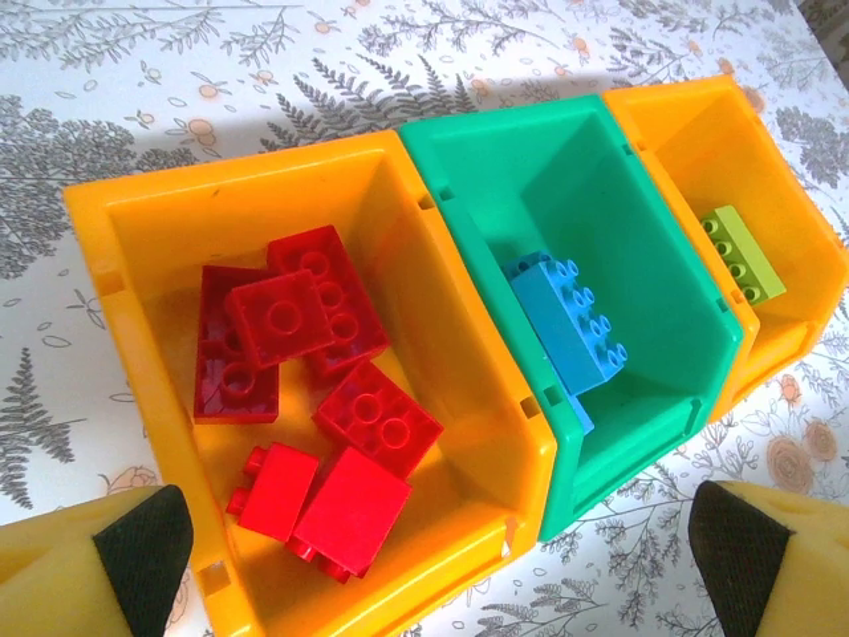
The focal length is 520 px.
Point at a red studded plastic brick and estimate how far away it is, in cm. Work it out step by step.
Position in the image: (369, 414)
Opposite edges: (337, 387), (419, 460)
Apparent span = sqrt((419 - 337)**2 + (460 - 387)**2) = 110 px
Actual span ~ 4.7 cm
Distance from the camera = focal length * actual span / apparent span = 520 * 4.7 / 110 = 22.2 cm
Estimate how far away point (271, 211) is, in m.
0.206
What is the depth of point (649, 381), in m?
0.285
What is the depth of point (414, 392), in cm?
25.1
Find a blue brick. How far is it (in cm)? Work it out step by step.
Position in the image: (581, 351)
Opposite edges: (535, 264), (603, 382)
Apparent span = sqrt((603 - 535)**2 + (382 - 264)**2) = 136 px
Actual span ~ 6.3 cm
Distance from the camera = focal length * actual span / apparent span = 520 * 6.3 / 136 = 24.1 cm
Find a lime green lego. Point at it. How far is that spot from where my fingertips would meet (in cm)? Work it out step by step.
Where the fingertips would meet: pixel (438, 508), depth ~ 9.4 cm
Lime green lego: pixel (738, 248), depth ~ 31.3 cm
Ahead = object depth - fingertip depth = 31.3 - 9.4 = 21.9 cm
Right of the fingertips ~ 18.7 cm
Down from the fingertips ~ -7.7 cm
Straight-line distance = sqrt(ahead**2 + right**2 + down**2) = sqrt(21.9**2 + 18.7**2 + (-7.7)**2) = 29.8 cm
